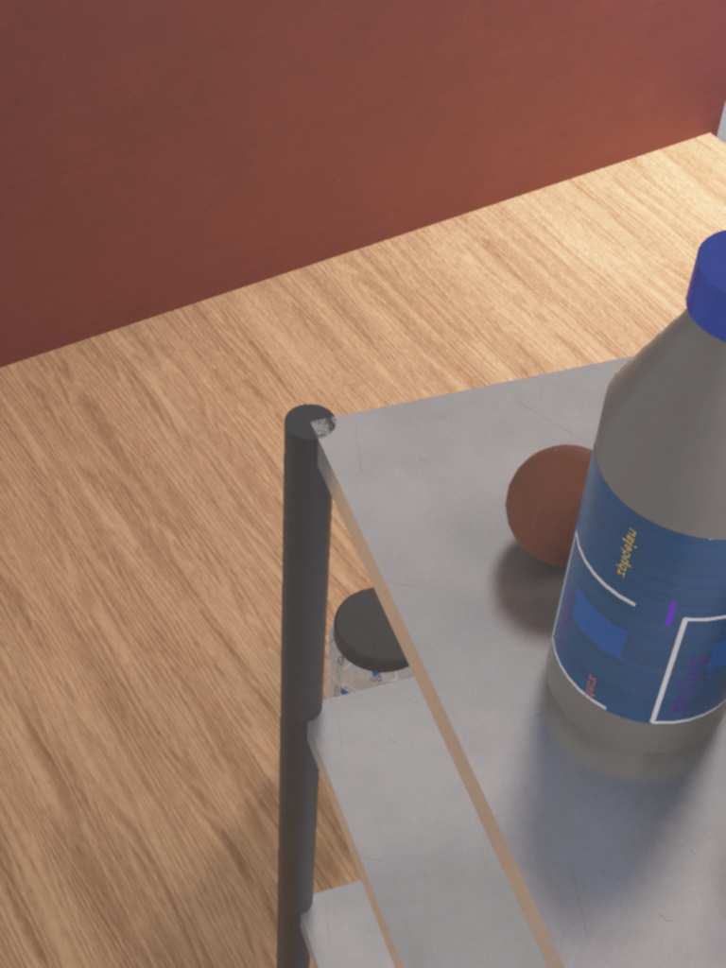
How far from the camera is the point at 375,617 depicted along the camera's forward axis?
3.354 ft

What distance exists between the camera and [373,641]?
1008 millimetres

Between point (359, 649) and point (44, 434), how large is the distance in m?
0.425

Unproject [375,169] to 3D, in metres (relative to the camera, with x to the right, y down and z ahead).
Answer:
(0.012, -0.304, 1.436)

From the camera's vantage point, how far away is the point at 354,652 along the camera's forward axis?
1.002 metres

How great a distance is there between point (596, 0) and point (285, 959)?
1.003 m

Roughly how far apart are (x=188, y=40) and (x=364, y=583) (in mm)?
471

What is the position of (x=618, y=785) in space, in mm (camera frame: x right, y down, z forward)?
(75, 88, 436)

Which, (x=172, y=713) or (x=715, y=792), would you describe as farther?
(x=172, y=713)

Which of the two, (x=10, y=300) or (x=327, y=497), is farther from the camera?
(x=10, y=300)

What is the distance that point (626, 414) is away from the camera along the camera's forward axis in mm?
375

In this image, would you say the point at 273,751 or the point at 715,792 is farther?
the point at 273,751

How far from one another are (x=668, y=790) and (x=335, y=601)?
2.448 ft

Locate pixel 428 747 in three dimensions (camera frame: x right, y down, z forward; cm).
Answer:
(2.9, 11.5, 65.0)

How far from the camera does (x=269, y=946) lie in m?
0.968

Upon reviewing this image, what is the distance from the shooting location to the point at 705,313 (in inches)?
13.76

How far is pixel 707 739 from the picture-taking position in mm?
449

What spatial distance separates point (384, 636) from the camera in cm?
101.1

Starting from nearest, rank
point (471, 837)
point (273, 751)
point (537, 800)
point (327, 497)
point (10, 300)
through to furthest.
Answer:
point (537, 800) → point (327, 497) → point (471, 837) → point (273, 751) → point (10, 300)

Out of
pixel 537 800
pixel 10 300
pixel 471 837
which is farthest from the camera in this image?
pixel 10 300

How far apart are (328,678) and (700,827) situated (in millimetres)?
637

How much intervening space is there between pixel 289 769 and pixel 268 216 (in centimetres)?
81.6

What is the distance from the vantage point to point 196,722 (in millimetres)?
1087
